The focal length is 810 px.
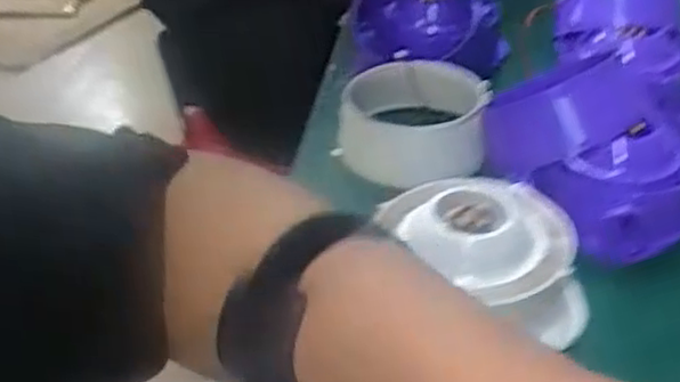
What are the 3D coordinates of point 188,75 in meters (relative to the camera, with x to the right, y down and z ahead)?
(-0.264, -0.203, 1.496)

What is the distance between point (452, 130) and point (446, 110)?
0.106 meters

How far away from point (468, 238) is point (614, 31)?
1.052 ft

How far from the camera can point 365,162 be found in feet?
2.315

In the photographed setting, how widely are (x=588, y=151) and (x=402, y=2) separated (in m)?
0.310

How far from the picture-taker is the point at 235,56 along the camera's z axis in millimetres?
1410

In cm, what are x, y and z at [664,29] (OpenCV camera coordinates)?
(29.0, -14.6, 70.3)

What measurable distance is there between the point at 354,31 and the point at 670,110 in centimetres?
33.7

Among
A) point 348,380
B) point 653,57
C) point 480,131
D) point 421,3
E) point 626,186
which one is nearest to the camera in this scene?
point 348,380

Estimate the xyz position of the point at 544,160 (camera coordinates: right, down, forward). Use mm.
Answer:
(151, -23, 586)

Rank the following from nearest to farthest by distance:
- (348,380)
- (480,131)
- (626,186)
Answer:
(348,380) → (626,186) → (480,131)

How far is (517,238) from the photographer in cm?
48.8

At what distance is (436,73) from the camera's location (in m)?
0.712

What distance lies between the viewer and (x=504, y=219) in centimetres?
49.4

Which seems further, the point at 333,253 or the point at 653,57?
the point at 653,57

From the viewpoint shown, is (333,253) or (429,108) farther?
(429,108)

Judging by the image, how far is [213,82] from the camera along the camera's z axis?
1486 millimetres

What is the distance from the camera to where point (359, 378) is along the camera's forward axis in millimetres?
262

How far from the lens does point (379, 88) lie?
745 millimetres

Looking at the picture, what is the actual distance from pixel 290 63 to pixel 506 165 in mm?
824

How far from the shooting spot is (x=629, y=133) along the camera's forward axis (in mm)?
571

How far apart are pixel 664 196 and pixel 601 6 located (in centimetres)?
25.4

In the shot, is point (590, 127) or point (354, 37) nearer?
point (590, 127)
